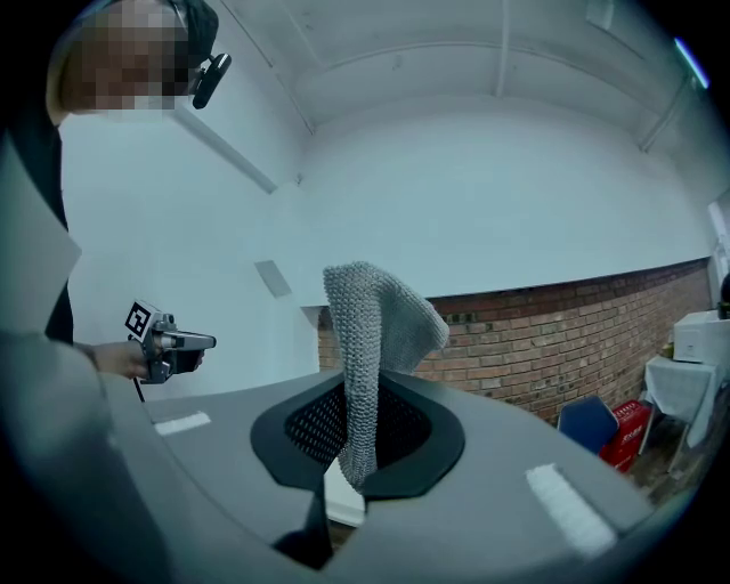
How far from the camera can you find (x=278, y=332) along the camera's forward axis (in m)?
0.894

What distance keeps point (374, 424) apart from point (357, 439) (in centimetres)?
1.3

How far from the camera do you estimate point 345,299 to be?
0.247 ft

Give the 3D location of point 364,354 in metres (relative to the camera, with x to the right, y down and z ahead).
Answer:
(0.000, 0.030, 0.073)

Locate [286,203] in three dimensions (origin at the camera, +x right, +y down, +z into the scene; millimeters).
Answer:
(-466, -497, 909)

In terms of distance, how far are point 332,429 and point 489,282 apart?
830 mm

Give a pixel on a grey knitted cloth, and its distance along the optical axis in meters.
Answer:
[372,332], 0.076 meters

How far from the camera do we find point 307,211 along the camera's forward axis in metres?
1.061

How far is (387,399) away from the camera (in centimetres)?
7.3

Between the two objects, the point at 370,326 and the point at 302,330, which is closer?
the point at 370,326

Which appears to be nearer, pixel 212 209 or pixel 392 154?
pixel 212 209

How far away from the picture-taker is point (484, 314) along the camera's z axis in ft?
2.550

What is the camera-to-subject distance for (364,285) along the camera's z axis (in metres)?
0.076

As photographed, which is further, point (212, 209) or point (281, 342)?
point (281, 342)

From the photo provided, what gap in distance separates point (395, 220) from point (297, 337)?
830 mm

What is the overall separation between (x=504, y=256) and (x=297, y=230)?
1126 mm

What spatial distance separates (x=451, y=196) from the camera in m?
0.786

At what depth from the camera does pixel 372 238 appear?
0.880m
